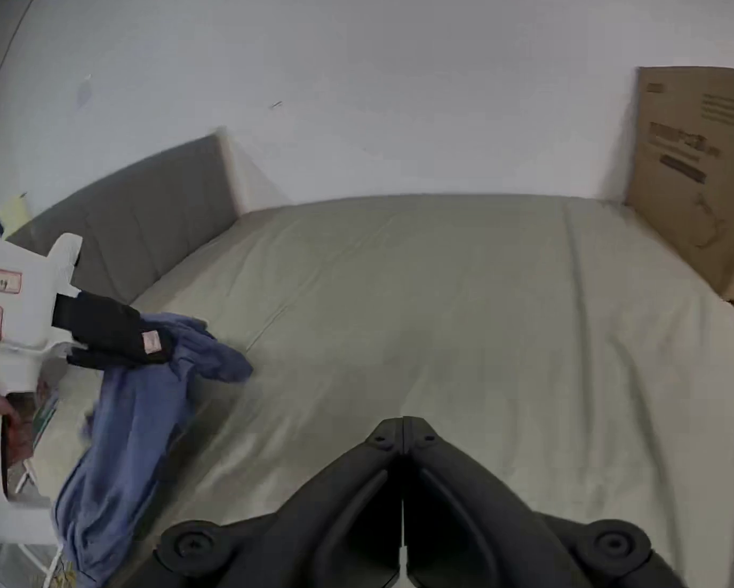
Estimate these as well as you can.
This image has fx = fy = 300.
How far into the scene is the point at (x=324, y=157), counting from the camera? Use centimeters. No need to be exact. About 101 cm.
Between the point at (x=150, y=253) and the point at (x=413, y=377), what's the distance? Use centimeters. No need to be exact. About 85 cm.
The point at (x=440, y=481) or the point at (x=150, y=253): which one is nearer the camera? The point at (x=440, y=481).
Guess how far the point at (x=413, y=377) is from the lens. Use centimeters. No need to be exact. About 37 cm.
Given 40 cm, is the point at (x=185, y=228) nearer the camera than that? Nope.
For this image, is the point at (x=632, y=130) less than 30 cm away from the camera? Nope.
